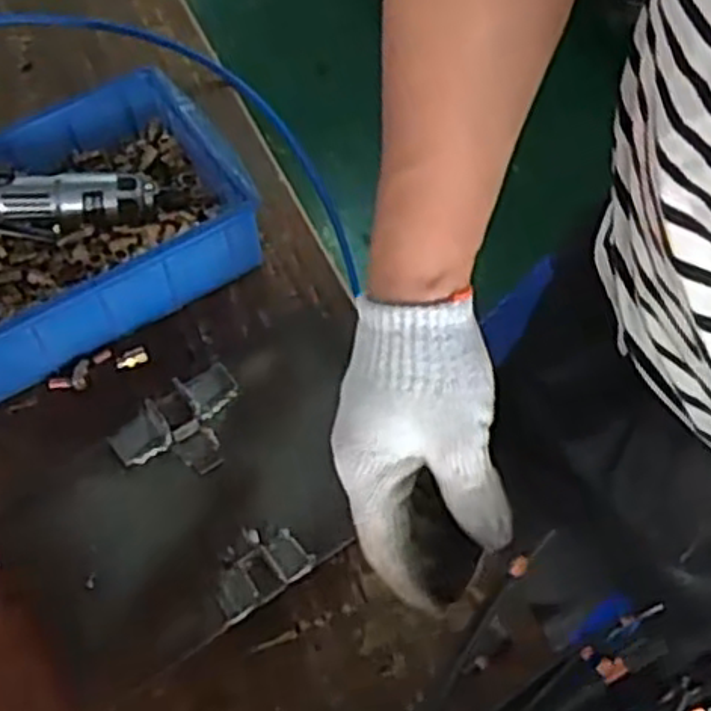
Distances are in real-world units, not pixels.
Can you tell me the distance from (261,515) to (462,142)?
1.011 feet

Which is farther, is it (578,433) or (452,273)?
(578,433)

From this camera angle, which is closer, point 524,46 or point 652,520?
point 524,46

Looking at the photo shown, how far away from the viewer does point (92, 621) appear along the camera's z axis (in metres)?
0.587

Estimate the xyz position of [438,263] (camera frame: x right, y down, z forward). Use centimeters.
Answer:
(3.9, -4.3, 42.6)

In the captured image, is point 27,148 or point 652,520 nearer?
point 652,520

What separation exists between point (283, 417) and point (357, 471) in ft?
0.740

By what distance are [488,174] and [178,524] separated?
0.333m

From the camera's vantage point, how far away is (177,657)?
1.867 feet

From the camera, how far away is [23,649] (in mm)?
584

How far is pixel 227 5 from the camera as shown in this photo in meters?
2.001

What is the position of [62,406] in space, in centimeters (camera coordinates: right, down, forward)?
(-22.8, 4.0, 68.7)

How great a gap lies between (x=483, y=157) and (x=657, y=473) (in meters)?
0.226

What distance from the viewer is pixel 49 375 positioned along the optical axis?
2.293 ft

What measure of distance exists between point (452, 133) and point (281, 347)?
30.9 cm

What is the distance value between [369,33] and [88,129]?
134.7 centimetres

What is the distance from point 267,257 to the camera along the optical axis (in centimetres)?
76.2

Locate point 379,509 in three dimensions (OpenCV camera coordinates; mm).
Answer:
(11, 75, 436)

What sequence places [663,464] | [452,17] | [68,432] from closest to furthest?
1. [452,17]
2. [663,464]
3. [68,432]

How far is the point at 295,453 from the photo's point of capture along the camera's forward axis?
63.8 cm

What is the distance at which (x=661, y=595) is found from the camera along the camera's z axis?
1.975 ft

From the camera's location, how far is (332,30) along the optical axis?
2020 millimetres

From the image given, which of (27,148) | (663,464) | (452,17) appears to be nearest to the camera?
(452,17)
